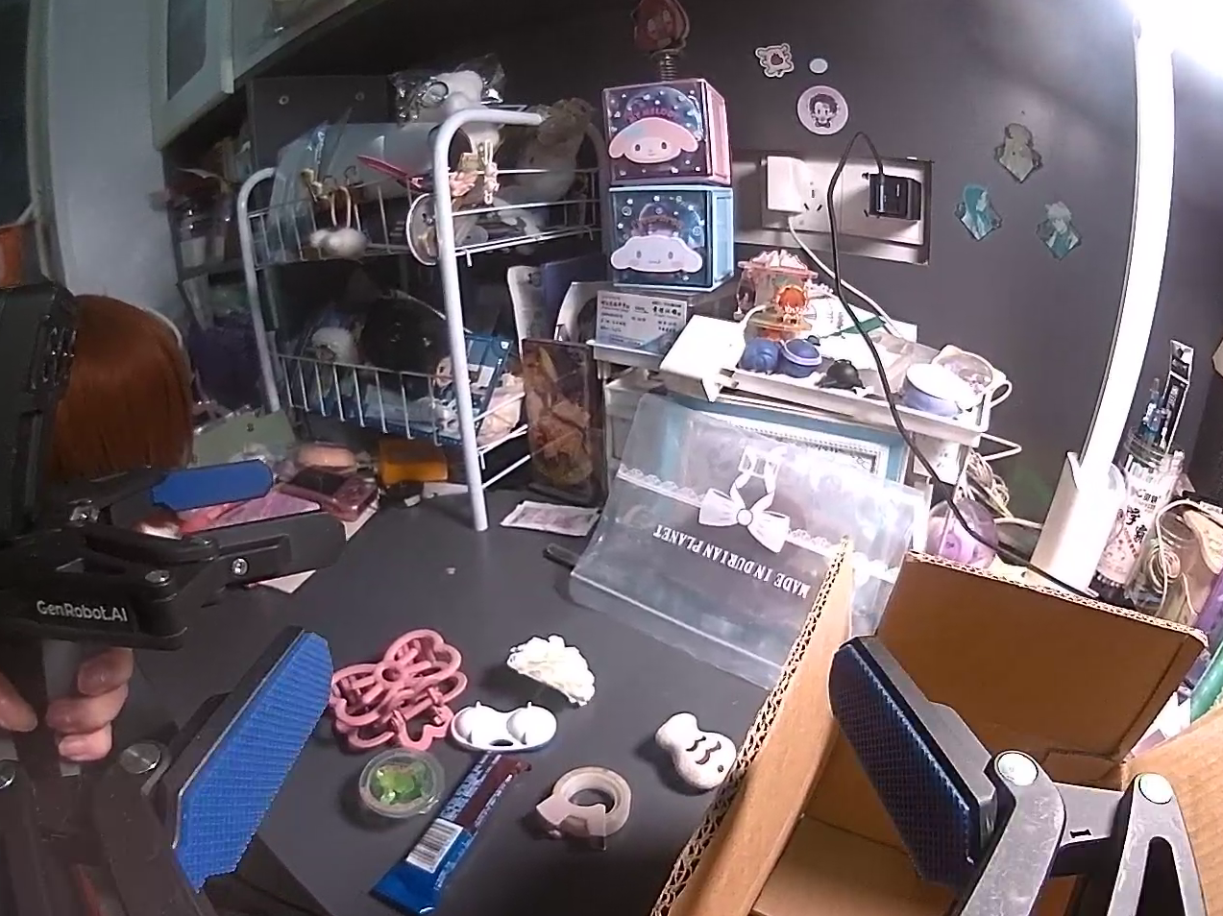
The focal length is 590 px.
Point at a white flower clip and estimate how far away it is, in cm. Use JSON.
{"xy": [550, 665], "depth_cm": 34.8}
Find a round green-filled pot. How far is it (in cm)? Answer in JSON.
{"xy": [398, 783], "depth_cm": 27.7}
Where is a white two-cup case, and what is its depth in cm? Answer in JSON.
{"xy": [501, 725], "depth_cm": 32.8}
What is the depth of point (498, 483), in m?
0.610
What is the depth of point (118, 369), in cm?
40.1
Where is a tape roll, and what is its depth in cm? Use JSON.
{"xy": [590, 801], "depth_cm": 28.7}
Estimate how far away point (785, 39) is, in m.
0.431
